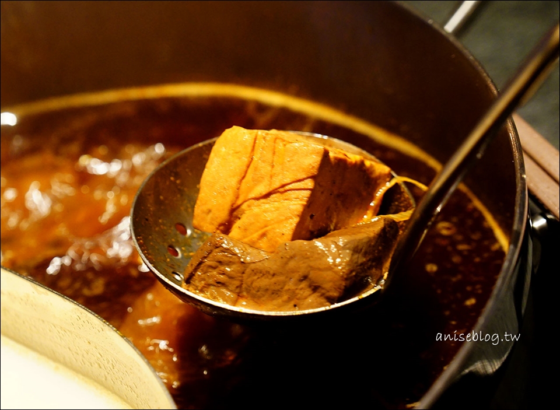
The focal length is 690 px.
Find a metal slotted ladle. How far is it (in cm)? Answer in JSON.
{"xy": [178, 229], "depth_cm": 21.4}
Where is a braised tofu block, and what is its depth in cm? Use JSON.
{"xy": [284, 188], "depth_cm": 18.9}
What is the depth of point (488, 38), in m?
0.26
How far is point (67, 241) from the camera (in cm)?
25.3
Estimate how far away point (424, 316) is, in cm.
21.7
